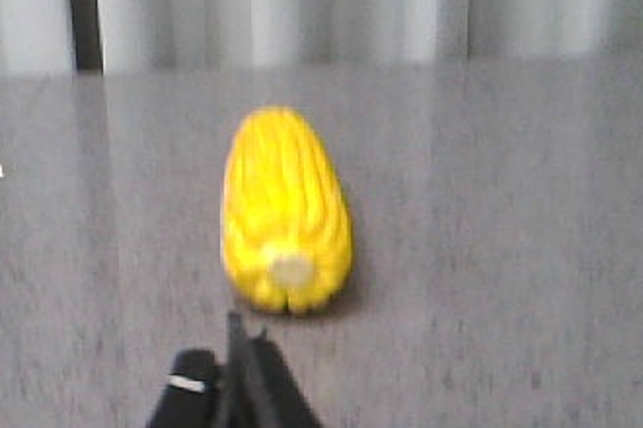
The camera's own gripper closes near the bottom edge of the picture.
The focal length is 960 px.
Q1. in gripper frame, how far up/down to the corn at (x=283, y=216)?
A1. down by 0.076 m

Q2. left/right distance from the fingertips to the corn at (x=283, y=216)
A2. right by 0.021 m

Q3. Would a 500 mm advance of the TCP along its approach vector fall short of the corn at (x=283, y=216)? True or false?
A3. false

